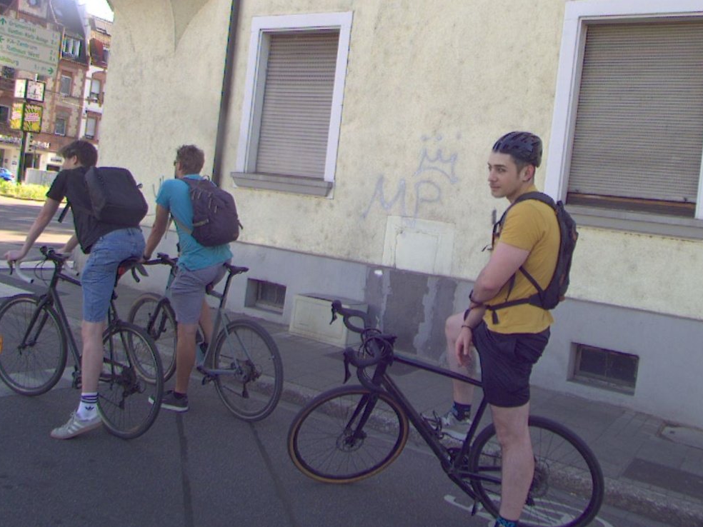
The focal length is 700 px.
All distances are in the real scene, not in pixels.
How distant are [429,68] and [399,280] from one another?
87.3 inches

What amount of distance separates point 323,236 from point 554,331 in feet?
16.3

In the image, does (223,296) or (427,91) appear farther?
(427,91)

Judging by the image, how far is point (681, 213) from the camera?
6.25m

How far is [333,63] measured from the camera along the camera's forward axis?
8.30 meters

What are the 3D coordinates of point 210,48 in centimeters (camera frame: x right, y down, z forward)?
(-186, -274, 920)

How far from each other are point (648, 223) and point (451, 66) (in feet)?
8.35

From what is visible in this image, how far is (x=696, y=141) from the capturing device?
616 cm

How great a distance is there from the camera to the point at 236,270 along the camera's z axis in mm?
5235

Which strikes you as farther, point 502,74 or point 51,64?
point 51,64

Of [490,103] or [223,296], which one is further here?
[490,103]

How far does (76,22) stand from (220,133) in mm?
67366

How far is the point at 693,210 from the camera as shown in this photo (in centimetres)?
623

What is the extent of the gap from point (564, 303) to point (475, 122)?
13.8 feet

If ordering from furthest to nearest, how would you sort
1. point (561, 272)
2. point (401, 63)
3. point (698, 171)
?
point (401, 63) > point (698, 171) > point (561, 272)

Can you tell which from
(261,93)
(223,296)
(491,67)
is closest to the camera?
(223,296)

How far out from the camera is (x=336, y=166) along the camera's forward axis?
26.5 ft

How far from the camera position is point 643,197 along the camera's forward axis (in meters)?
6.44

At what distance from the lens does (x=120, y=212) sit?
4.29 metres

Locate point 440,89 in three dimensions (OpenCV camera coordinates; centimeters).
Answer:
(95, -178, 737)

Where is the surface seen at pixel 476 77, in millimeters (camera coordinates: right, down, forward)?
(1297, -1851, 7155)

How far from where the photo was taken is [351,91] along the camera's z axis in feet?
26.2

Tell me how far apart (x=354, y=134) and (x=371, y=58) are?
0.85 metres
